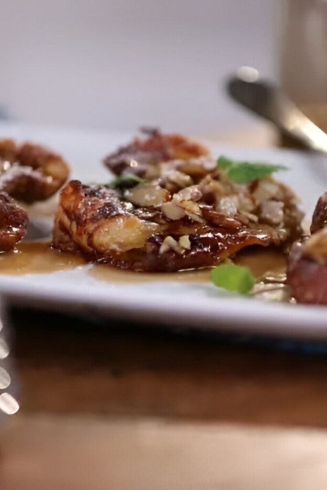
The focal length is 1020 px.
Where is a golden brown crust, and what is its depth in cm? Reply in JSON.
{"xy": [172, 211], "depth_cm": 33.3}
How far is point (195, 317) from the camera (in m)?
0.279
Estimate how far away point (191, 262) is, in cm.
32.1
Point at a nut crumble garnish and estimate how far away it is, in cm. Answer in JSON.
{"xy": [175, 244], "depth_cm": 32.2}
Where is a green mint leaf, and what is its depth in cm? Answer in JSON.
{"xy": [246, 170], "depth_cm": 35.9}
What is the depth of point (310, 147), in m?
0.440
